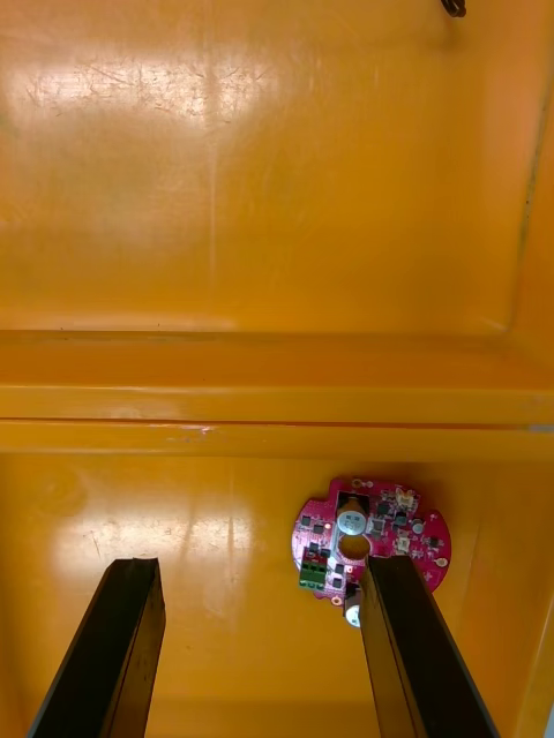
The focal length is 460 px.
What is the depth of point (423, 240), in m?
0.221
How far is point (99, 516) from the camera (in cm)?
27.1
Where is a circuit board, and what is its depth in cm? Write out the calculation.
Position in the image: (331, 544)
Edges: (292, 549), (446, 525)
Size in the image = sqrt((446 - 292)^2 + (549 - 525)^2) = 156 px
Physical size: about 9.0 cm
Distance from the camera = focal length * physical size / size in the image = 460 * 9.0 / 156 = 26.5 cm
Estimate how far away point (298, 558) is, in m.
0.273
